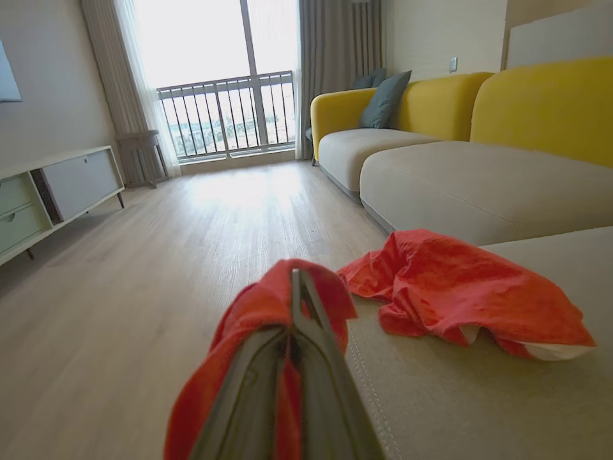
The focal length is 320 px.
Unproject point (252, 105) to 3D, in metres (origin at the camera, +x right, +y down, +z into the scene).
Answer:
(-0.652, -1.500, 3.771)

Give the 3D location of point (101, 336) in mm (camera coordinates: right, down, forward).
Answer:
(-690, 358, 1017)

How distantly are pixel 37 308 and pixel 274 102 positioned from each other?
325.7 cm

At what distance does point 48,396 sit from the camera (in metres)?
0.796

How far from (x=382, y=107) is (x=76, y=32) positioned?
2.913 metres

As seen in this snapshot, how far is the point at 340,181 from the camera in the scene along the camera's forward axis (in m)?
2.052

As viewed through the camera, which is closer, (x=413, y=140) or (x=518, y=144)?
(x=518, y=144)

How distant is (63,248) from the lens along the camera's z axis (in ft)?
5.959

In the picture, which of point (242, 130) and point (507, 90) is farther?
point (242, 130)

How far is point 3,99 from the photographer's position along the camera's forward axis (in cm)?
174.7

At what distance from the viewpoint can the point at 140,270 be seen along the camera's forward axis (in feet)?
4.734

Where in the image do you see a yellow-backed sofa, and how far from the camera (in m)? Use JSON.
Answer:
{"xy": [582, 103], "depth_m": 1.127}

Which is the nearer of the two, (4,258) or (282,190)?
(4,258)

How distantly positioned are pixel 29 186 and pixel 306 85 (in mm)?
2761

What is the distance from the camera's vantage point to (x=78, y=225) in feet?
7.358

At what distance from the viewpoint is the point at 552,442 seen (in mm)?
247

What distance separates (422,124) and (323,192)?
2.540 feet

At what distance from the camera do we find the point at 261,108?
3806 millimetres
